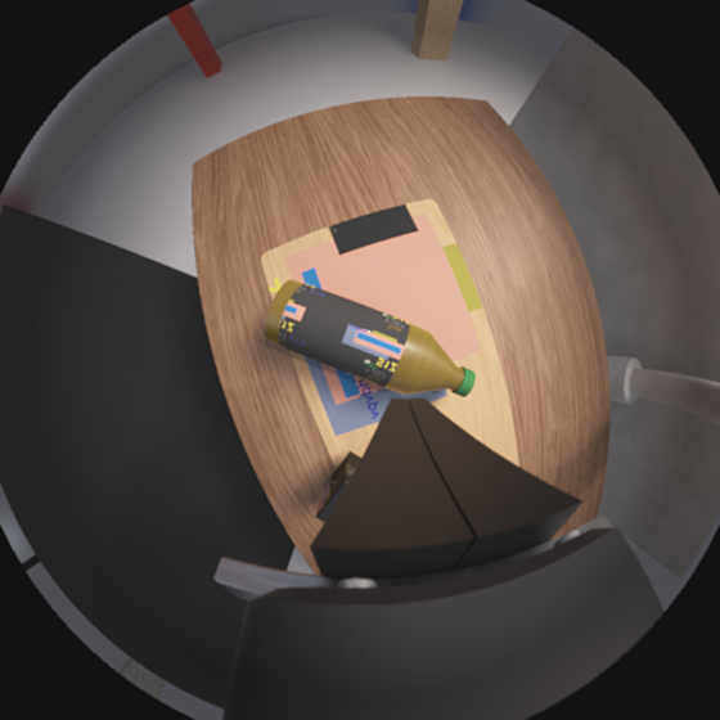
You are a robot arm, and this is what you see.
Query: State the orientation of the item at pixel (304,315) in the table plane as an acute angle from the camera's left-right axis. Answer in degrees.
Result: 21 deg
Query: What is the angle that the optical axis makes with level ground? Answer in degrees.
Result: 87 deg
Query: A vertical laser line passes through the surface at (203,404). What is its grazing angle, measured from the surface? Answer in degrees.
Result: 0 deg
